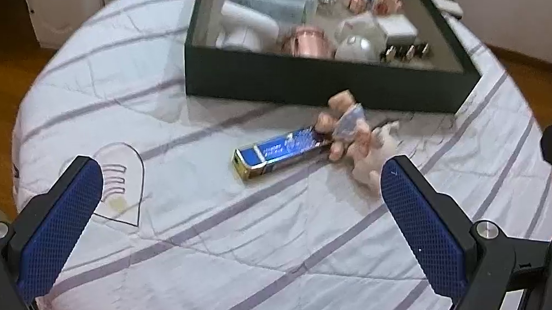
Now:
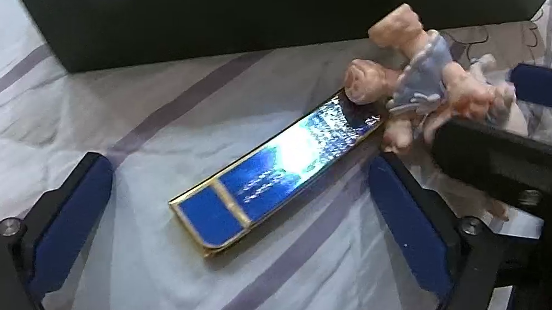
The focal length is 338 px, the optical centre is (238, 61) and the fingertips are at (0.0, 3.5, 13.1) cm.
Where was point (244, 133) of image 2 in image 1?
[268, 134]
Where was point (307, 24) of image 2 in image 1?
[305, 95]
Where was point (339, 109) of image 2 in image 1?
[311, 133]
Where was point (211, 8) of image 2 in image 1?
[264, 79]
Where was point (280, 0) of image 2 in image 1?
[294, 82]
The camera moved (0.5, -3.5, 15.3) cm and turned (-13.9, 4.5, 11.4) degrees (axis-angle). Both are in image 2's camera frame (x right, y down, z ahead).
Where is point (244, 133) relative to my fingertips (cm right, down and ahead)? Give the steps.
In image 1: (268, 134)
Lens distortion: small
Without the rotation = (268, 134) rotated by (13.9, -4.5, -11.4) degrees = (247, 47)
Parallax in y = 47 - 133 = -86 px
Pixels from centre = 47 - 61 = -14 px
Depth = (focal length * move down - pixels from centre * move ahead) / parallax = (338 * (-3.5) - (-14) * 15.3) / (-86) = (-1183 - (-214.2)) / (-86) = -968.8 / (-86) = 11.3 cm
Right of the camera = (x - centre x) * depth / focal length = (244 - 238) * 11.3 / 338 = 0.2 cm
Down from the camera = (y - centre y) * depth / focal length = (133 - 61) * 11.3 / 338 = 2.4 cm
Offset = (right, down, depth) - fingertips = (0.2, 2.4, 11.3) - (0.0, 3.5, 13.1) = (0.2, -1.1, -1.8) cm
Between the fingers? maybe
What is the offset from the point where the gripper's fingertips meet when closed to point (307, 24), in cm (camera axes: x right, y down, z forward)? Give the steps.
In image 1: (305, 95)
Lens distortion: small
Without the rotation = (305, 95) rotated by (13.9, -4.5, -11.4) degrees = (276, 2)
Parallax in x = 276 - 307 = -31 px
Pixels from centre = 276 - 238 = 38 px
Depth = (focal length * move right - pixels from centre * move ahead) / parallax = (338 * 0.5 - 38 * 15.3) / (-31) = (169 - 581.4) / (-31) = -412.4 / (-31) = 13.3 cm
Right of the camera = (x - centre x) * depth / focal length = (307 - 238) * 13.3 / 338 = 2.7 cm
Down from the camera = (y - centre y) * depth / focal length = (24 - 61) * 13.3 / 338 = -1.5 cm
Offset = (right, down, depth) - fingertips = (2.7, -1.5, 13.3) - (0.0, 3.5, 13.1) = (2.7, -5.0, 0.2) cm
Between the fingers? no
